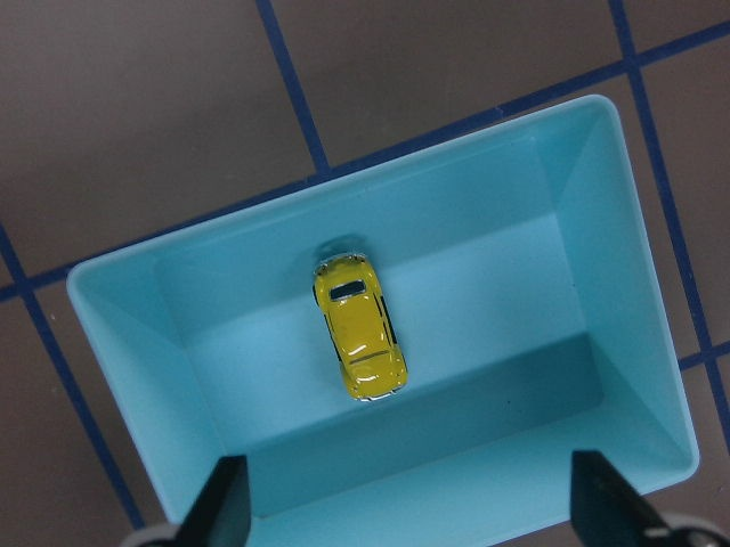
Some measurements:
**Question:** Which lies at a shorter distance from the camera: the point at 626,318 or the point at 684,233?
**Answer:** the point at 626,318

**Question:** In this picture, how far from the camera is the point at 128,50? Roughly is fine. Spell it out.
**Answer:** fifteen inches

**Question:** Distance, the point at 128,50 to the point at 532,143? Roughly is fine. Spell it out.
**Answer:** twelve inches

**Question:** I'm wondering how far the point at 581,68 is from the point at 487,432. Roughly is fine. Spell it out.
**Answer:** eleven inches

